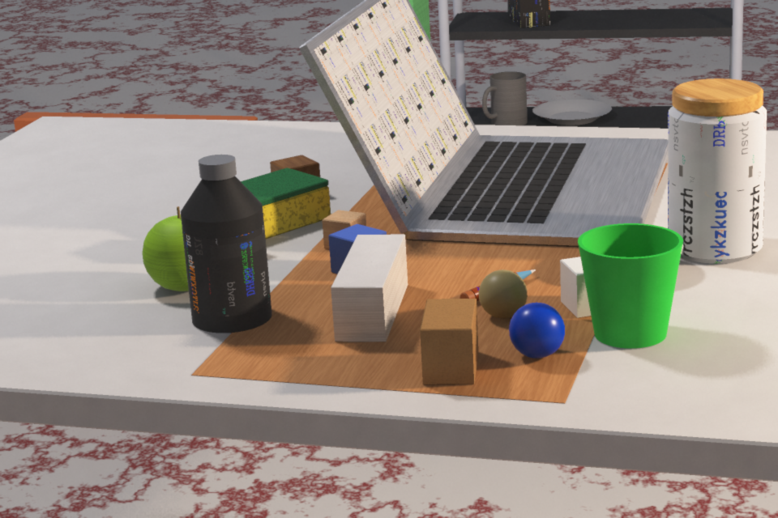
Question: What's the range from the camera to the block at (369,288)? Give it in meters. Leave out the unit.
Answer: 1.24

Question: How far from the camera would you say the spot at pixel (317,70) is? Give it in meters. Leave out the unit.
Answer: 1.44

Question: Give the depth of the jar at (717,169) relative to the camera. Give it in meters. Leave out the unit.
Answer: 1.35

